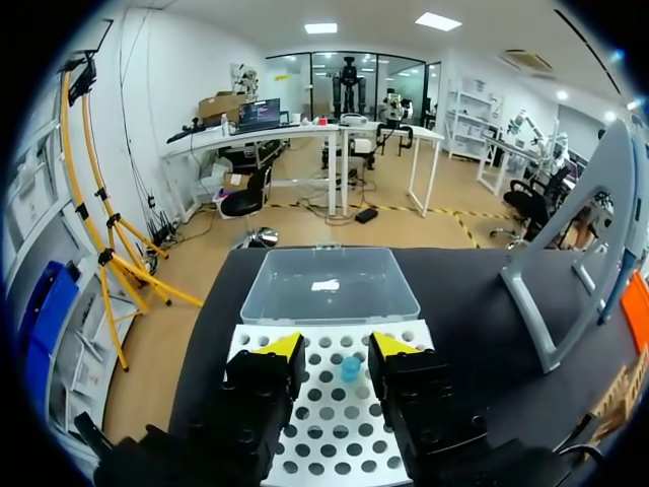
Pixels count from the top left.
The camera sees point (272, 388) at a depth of seven centimetres.
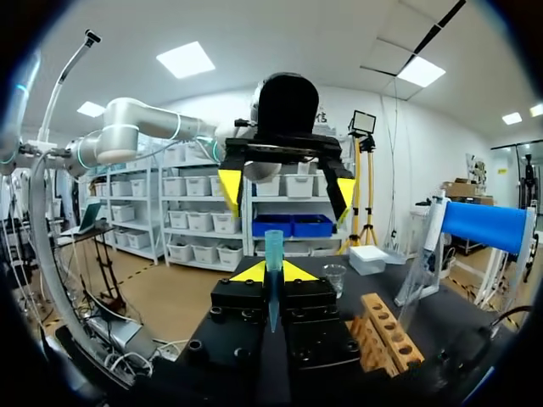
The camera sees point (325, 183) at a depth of one hundred eighty-one centimetres.
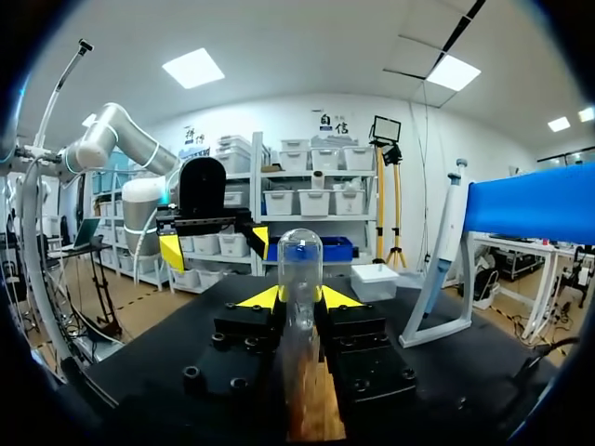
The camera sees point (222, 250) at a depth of one hundred eighty-seven centimetres.
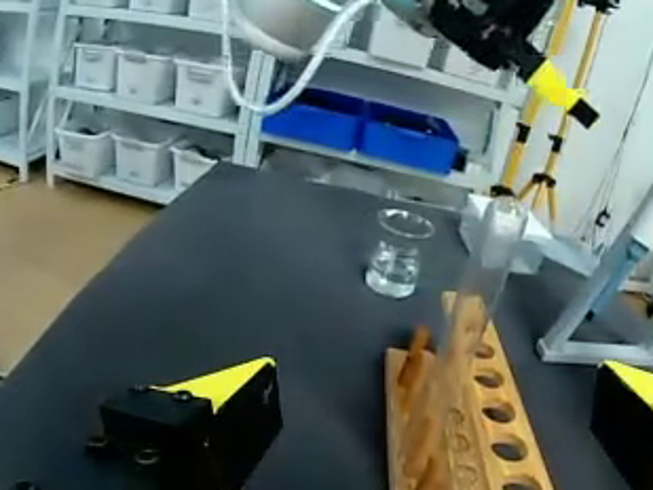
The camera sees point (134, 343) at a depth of thirty-six centimetres.
